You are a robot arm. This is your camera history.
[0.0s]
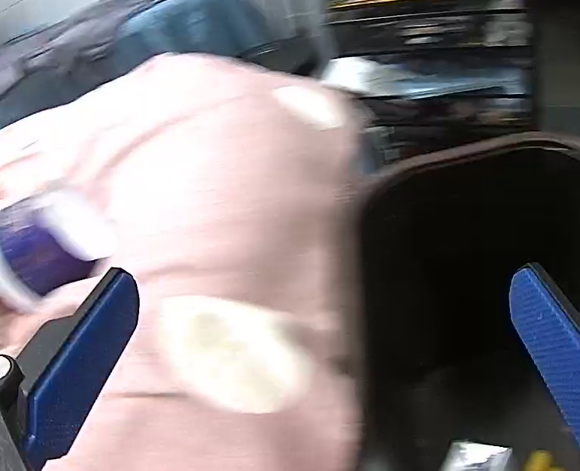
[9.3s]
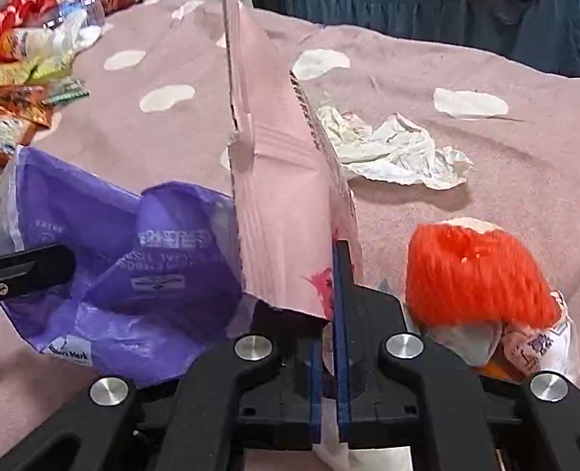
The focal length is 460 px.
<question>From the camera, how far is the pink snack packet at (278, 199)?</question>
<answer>10.6 cm</answer>
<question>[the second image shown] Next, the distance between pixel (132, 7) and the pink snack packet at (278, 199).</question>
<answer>97.1 cm</answer>
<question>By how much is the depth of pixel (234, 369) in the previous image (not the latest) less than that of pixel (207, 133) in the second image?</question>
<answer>23.9 cm</answer>
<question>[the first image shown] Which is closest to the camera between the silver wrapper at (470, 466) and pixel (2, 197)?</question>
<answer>the silver wrapper at (470, 466)</answer>
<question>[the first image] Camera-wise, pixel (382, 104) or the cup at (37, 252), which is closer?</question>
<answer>the cup at (37, 252)</answer>
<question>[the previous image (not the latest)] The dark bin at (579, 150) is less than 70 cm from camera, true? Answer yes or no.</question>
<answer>yes</answer>
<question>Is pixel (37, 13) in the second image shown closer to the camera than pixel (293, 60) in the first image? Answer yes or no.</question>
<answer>yes</answer>
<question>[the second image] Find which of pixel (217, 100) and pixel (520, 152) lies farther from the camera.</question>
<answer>pixel (217, 100)</answer>
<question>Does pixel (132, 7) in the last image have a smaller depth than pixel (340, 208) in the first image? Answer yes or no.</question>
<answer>no</answer>
